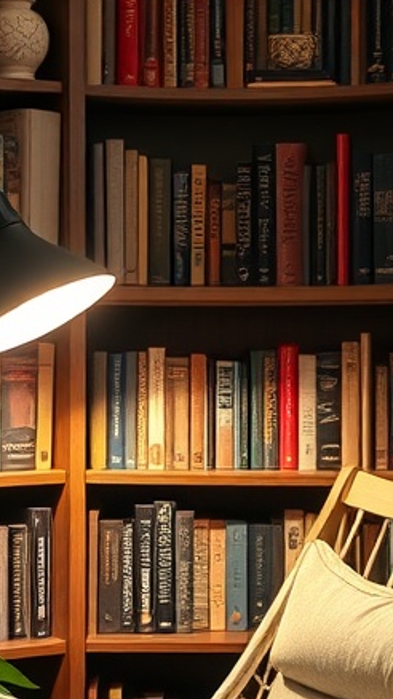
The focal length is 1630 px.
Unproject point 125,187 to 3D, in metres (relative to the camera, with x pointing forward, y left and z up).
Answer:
(3.42, 0.15, 0.34)

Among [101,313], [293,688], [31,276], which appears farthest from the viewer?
[101,313]

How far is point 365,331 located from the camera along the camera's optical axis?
3522mm

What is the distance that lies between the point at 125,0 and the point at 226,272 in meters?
0.60

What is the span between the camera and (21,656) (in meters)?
3.24

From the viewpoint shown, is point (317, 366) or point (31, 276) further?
point (317, 366)

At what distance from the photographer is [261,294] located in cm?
333

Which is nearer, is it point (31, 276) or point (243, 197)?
point (31, 276)

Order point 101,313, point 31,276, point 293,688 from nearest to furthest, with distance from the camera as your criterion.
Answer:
point 31,276, point 293,688, point 101,313

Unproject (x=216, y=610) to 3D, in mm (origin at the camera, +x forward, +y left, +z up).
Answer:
(3418, -42, -551)

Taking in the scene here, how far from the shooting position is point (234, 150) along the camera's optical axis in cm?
369

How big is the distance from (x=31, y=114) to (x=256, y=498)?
3.31 feet

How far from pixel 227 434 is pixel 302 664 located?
2.16ft

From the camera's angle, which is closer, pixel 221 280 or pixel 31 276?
pixel 31 276

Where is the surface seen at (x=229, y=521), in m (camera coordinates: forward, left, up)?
(3.46, -0.07, -0.37)

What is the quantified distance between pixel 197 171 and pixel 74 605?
3.10 ft

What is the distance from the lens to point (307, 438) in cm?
343

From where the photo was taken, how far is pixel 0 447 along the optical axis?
3297mm

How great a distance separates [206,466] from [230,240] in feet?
1.60

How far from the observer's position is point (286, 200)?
3.44 m

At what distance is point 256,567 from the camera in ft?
11.3

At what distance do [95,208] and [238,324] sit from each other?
1.55 ft

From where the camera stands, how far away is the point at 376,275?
3412mm
